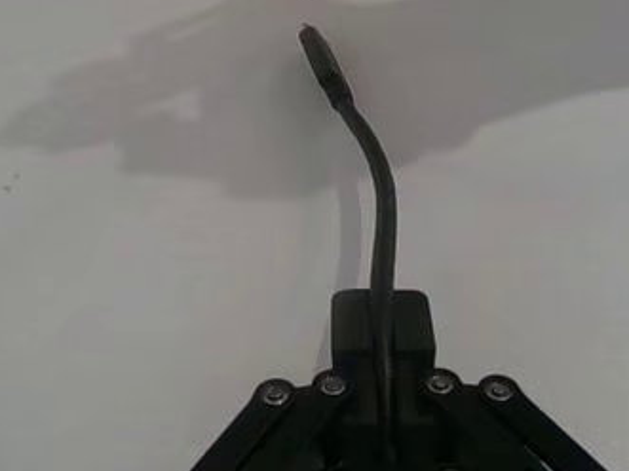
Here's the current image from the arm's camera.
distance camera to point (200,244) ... 214 mm
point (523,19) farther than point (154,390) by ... 50 mm
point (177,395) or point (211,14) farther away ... Point (211,14)
